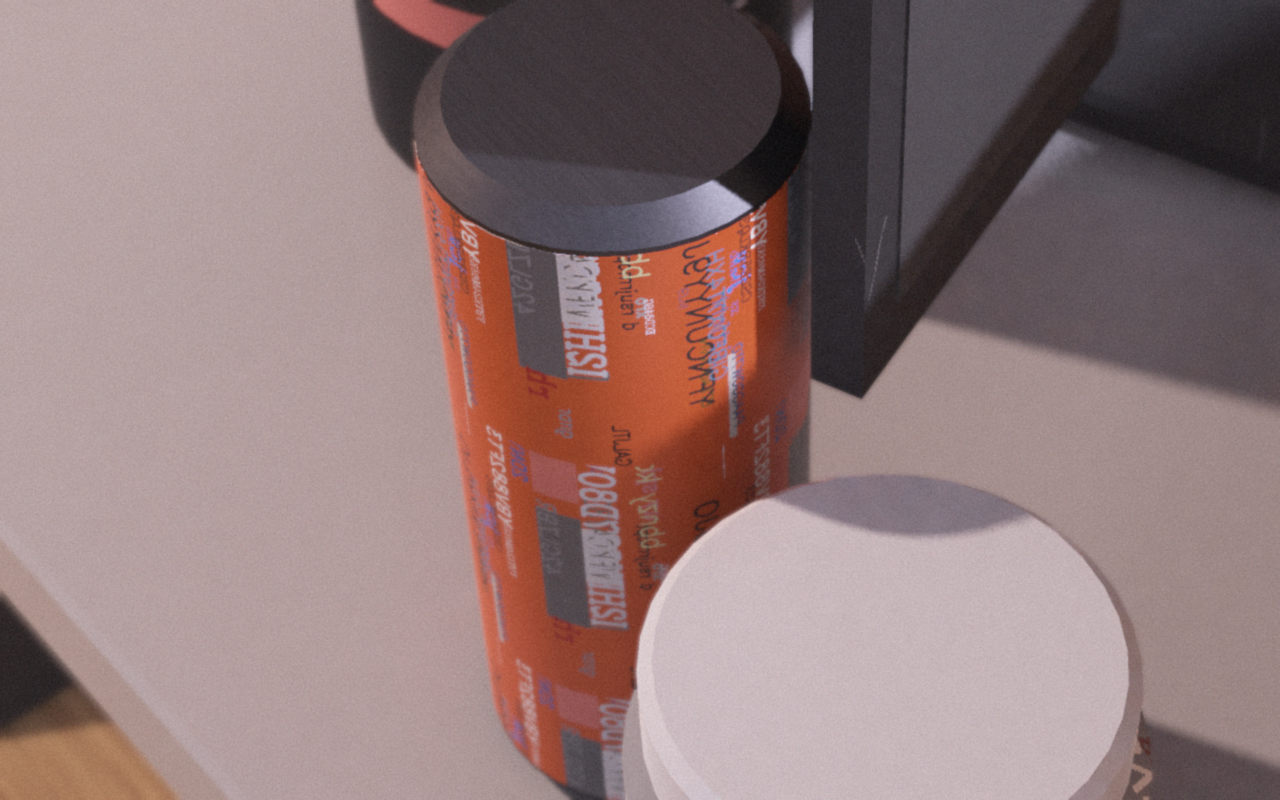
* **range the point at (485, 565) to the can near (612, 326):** 2.8 inches
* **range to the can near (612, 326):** 13.9 inches
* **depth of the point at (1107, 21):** 16.0 inches
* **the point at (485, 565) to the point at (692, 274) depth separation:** 2.5 inches
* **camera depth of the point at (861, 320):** 14.1 inches
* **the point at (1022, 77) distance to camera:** 14.9 inches
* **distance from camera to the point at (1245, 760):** 17.4 inches
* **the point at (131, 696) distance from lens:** 18.4 inches
